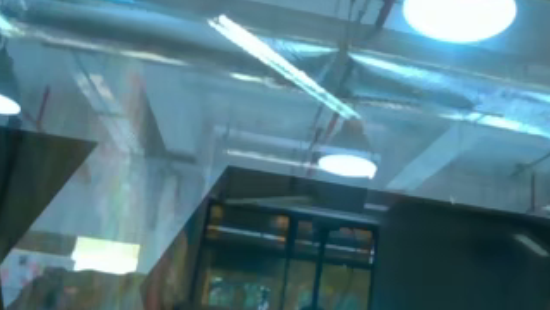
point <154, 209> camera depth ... 96.7 cm
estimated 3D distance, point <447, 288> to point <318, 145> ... 35.2 cm
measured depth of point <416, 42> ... 113.1 cm
